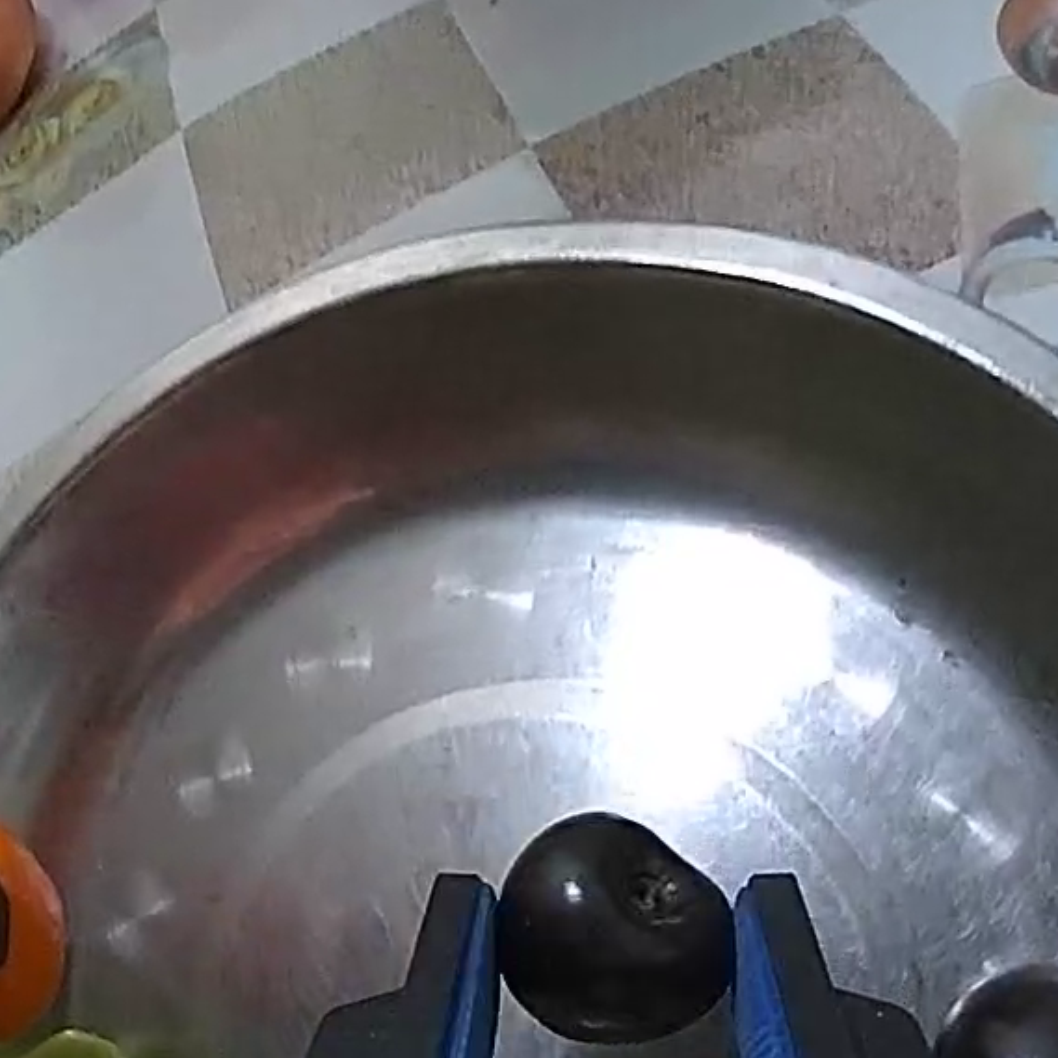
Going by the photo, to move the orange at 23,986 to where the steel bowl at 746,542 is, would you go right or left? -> Right
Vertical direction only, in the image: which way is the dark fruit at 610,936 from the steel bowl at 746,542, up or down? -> Down
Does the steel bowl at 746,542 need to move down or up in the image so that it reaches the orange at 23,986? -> Down
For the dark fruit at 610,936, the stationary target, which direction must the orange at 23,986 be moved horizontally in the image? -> Right
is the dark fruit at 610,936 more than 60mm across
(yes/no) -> No
